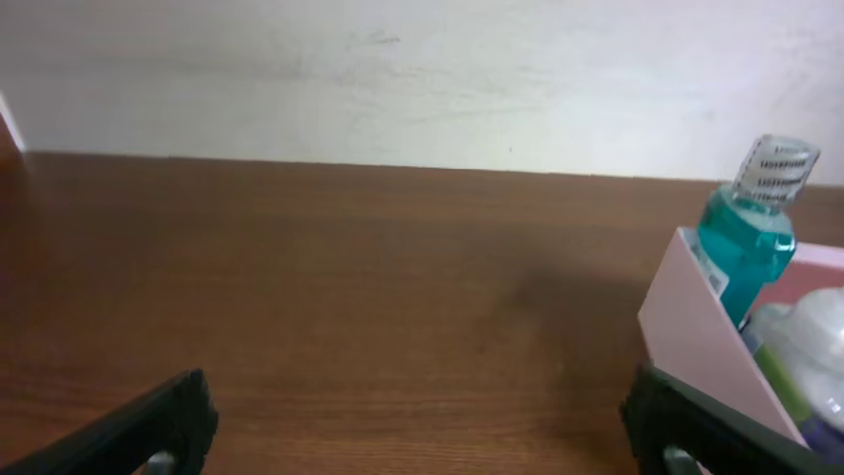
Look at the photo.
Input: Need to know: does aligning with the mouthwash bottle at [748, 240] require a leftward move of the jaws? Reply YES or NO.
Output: NO
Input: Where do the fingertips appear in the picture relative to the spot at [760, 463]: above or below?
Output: above
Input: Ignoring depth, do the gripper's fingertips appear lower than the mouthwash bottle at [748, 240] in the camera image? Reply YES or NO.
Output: YES
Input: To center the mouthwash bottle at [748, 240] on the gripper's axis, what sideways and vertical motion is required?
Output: right 19.7 cm, down 4.2 cm
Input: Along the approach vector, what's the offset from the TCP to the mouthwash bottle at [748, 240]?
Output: 16.0 cm
